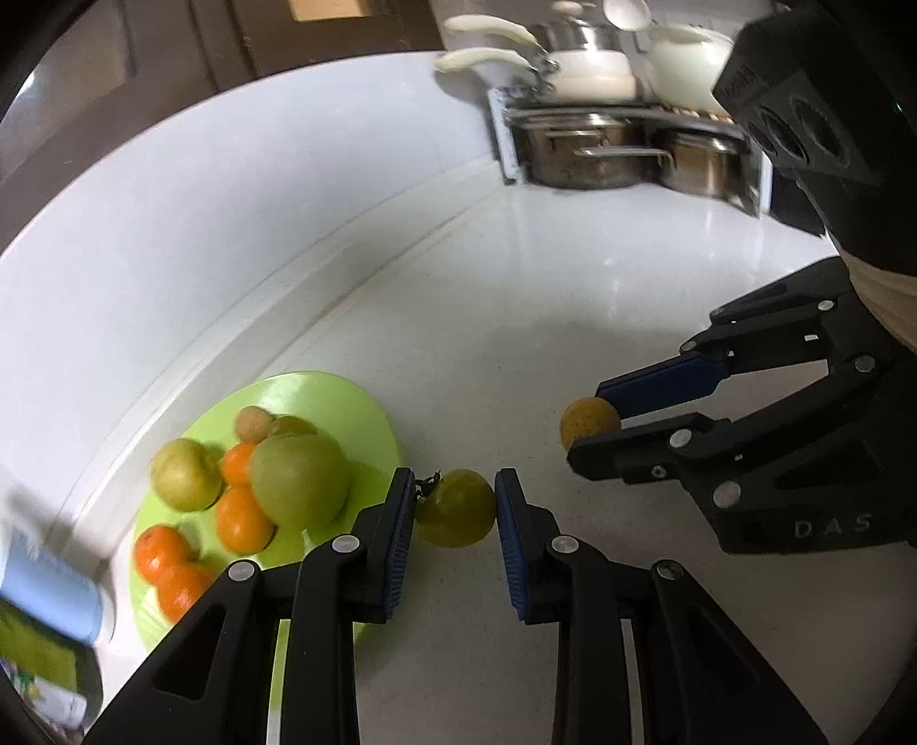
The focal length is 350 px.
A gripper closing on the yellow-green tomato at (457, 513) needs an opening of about 2.9cm.
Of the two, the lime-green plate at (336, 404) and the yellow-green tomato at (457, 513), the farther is the lime-green plate.
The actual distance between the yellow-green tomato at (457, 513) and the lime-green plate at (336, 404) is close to 12.4cm.
